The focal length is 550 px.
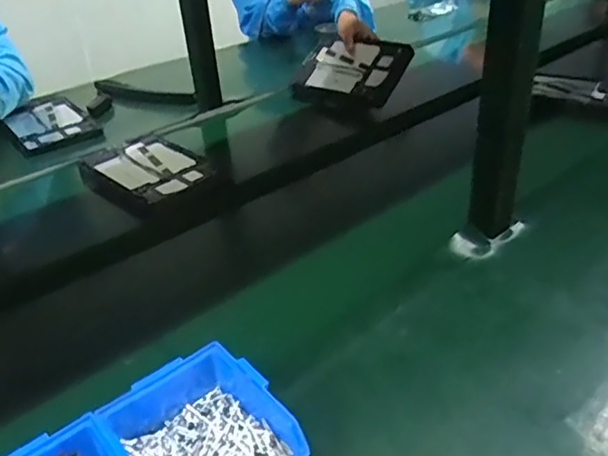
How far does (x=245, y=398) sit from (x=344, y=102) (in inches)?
31.28

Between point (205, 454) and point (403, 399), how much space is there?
188 millimetres

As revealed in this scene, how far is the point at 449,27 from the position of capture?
203.5 centimetres

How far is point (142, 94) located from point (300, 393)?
88.1 centimetres

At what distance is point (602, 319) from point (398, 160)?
24.97 inches

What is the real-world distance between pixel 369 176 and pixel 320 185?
135 millimetres

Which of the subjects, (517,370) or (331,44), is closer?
(517,370)

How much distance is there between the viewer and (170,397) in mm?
524

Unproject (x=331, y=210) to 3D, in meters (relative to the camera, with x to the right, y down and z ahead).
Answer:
(0.068, -0.042, 1.361)

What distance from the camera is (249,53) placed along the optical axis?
1.75 metres

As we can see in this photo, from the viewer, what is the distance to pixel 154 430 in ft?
1.62

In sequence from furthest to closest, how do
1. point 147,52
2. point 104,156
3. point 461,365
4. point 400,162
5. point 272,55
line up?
point 147,52, point 272,55, point 400,162, point 104,156, point 461,365

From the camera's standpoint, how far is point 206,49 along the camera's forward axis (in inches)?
42.73

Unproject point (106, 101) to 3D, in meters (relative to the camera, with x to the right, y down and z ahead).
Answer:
(-0.426, -0.273, 1.177)

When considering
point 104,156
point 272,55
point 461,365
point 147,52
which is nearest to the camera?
point 461,365

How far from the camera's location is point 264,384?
0.47 metres

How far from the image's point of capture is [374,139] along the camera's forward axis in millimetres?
1187

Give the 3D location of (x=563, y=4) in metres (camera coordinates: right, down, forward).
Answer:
(0.987, -0.850, 2.079)

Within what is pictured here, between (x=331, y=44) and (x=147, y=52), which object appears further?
(x=147, y=52)

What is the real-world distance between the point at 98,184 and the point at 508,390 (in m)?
0.72

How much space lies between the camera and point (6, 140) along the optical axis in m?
1.05

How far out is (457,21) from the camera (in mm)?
2056

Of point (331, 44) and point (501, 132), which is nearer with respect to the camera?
point (501, 132)
